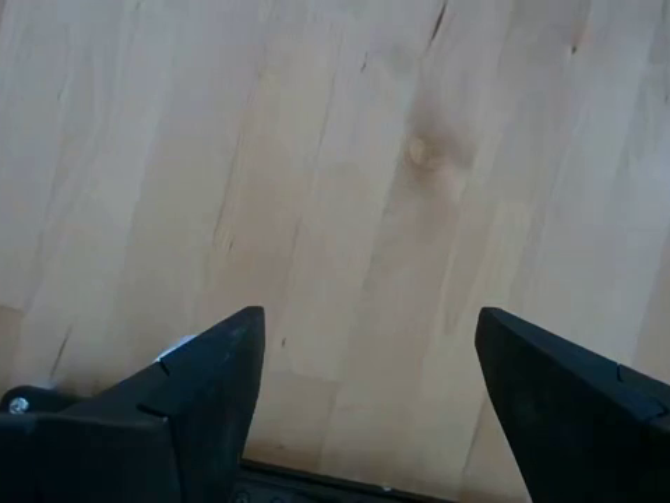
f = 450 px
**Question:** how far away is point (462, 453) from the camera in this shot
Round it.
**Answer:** It's 12 inches away.

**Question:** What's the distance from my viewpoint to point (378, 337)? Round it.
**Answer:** Looks like 11 inches.

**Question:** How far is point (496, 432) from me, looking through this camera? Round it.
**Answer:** 12 inches from the camera.

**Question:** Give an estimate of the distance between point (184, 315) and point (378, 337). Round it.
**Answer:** ~5 inches

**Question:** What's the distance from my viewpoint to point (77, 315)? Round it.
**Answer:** Depth: 10 inches.

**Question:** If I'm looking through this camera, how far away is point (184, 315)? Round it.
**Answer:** The camera is 11 inches from point (184, 315).

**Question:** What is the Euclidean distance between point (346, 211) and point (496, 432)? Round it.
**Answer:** Just about 7 inches.

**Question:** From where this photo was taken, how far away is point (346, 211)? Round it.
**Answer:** Roughly 11 inches from the viewpoint.

